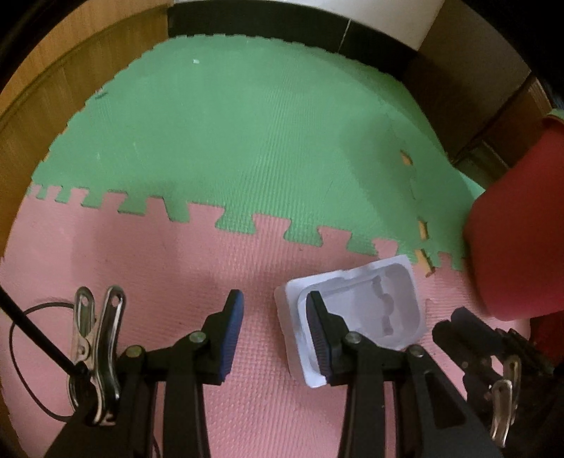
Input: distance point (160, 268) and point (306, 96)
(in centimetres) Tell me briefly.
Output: 29.9 cm or so.
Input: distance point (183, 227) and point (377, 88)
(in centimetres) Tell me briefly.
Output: 45.8 cm or so.
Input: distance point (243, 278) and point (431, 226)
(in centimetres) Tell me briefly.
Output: 23.6 cm or so.
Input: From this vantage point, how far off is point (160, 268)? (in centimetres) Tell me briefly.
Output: I'd say 15.9 cm.
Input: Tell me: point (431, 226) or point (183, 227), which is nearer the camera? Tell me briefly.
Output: The closer one is point (183, 227).
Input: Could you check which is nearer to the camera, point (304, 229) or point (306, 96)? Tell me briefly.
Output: Point (304, 229) sits closer.
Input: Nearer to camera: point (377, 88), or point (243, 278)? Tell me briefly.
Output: Point (243, 278) is the nearer one.
